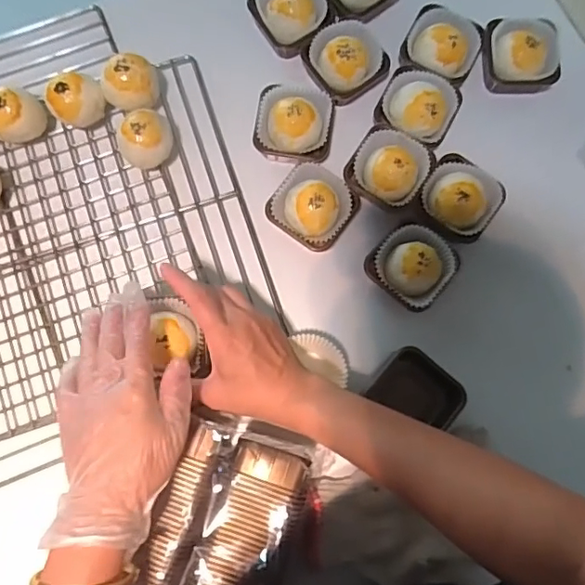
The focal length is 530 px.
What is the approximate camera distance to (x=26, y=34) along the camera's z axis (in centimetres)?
56.6

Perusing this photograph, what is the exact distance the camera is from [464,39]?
52.9 cm

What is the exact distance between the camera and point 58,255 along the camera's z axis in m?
0.518

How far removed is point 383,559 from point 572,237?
1.207 feet

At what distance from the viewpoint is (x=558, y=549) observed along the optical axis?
11.91 inches

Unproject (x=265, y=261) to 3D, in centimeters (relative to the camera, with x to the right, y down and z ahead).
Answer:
(-2.8, -3.1, 53.6)

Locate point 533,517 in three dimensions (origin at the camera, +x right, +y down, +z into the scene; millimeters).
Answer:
(142, 132, 313)

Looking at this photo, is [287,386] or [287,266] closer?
[287,386]

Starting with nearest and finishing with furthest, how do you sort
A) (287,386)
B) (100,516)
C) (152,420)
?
(100,516), (152,420), (287,386)

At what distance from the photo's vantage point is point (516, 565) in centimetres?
32.4

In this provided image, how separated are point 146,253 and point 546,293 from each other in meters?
0.402

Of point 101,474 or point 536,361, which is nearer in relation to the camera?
point 101,474

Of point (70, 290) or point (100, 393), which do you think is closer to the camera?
point (100, 393)

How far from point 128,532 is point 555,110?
0.564m

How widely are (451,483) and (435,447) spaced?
0.085 feet

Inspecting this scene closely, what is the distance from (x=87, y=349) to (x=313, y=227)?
227mm

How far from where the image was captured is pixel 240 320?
1.405 ft

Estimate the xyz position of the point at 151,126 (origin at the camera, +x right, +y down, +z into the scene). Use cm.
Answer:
(-13.0, -15.3, 49.1)

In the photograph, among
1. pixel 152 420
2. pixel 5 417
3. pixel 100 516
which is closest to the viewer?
pixel 100 516

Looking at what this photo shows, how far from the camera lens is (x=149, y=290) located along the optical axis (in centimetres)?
51.1

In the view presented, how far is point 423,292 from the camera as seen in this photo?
50.8 cm

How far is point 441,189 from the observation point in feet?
1.669

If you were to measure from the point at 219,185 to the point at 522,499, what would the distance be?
15.00 inches
